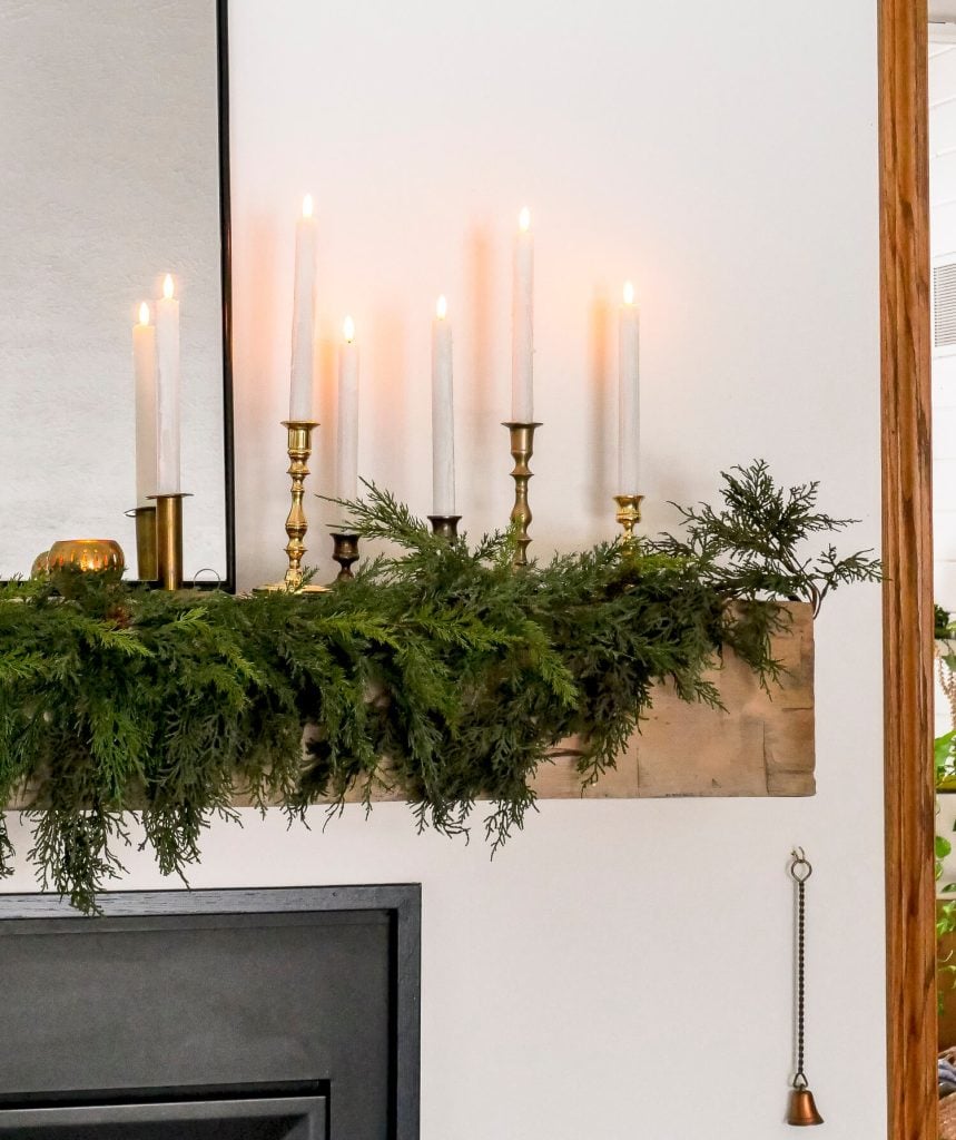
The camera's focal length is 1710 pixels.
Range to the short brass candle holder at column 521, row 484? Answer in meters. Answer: Roughly 1.837 meters.
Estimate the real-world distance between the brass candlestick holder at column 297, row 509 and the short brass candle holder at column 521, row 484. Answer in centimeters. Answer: It's about 24.3 centimeters.
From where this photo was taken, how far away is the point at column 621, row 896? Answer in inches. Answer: 75.9 inches, roughly.
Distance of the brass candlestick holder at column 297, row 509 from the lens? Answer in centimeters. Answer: 177.7 centimeters, roughly.
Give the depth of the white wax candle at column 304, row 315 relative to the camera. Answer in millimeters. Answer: Looks like 1741 millimeters.
